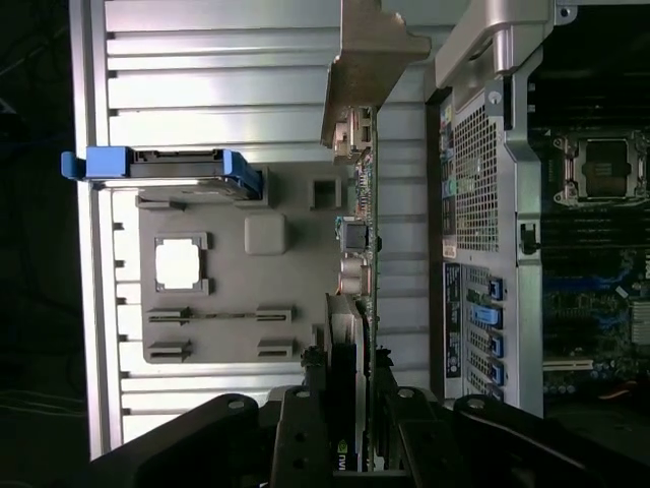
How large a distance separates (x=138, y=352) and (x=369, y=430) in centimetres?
37.6

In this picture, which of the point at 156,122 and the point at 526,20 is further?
the point at 156,122

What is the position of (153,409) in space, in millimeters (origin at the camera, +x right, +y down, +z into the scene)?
(-185, 174, 432)

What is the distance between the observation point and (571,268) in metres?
0.41

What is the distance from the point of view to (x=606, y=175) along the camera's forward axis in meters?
0.40

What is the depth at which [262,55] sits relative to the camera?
0.42m

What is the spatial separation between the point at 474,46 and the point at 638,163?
0.25m

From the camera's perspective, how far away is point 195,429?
0.09 m

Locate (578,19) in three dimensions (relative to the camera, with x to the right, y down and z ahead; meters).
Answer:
(0.176, -0.158, 0.273)

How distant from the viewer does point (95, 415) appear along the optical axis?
1.407ft

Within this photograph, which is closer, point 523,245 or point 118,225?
point 523,245

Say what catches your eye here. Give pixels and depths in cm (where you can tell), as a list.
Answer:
- grey fixture (233, 295): 42.0 cm
- gpu (362, 254)

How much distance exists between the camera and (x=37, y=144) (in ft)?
4.09

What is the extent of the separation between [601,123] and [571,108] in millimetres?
35

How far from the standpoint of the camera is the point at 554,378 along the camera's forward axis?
409 mm

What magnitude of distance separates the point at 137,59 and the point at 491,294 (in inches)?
16.38

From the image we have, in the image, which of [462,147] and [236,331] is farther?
[236,331]

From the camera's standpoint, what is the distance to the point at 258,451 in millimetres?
102
